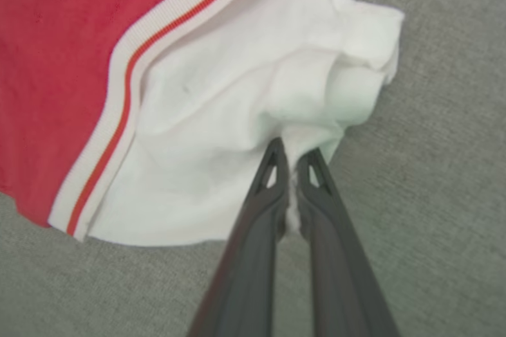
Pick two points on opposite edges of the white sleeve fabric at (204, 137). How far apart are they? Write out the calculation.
Real size: about 14.4 cm
Edge pixels: (93, 223), (376, 5)
Size in pixels = sqrt((376 - 93)^2 + (223 - 5)^2) = 357 px
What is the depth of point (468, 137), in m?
0.128
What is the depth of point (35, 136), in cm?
13.0
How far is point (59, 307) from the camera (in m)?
0.136
